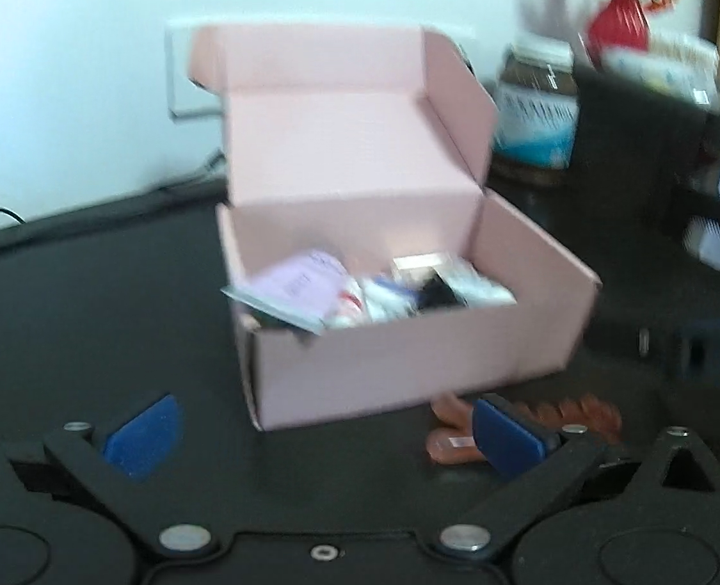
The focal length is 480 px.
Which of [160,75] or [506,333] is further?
[160,75]

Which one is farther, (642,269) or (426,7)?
(426,7)

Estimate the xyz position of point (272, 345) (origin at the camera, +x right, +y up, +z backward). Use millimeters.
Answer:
(-32, -20, -175)

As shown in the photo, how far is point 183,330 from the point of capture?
25.7 cm

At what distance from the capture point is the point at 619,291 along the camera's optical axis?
334 millimetres

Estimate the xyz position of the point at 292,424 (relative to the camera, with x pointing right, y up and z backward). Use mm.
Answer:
(-29, -58, -205)

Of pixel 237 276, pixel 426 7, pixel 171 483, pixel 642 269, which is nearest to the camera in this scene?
pixel 171 483

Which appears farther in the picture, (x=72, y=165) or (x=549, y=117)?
(x=549, y=117)

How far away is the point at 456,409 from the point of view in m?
0.210

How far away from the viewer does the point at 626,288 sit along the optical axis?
340 millimetres

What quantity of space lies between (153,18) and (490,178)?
0.391 m

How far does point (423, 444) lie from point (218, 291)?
0.531ft

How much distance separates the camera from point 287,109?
1.032ft

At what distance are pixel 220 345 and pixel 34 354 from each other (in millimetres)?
110

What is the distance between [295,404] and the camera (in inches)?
7.80

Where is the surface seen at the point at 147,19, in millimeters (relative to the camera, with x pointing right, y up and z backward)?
(-191, 251, -356)

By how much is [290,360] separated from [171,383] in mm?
79

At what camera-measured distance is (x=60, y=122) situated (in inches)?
13.90

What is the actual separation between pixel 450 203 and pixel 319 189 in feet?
0.287

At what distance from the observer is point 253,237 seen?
272 mm

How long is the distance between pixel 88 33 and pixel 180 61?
96 mm

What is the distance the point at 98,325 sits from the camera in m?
0.251

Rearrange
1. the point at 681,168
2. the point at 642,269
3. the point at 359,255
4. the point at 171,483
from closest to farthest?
the point at 171,483, the point at 359,255, the point at 642,269, the point at 681,168
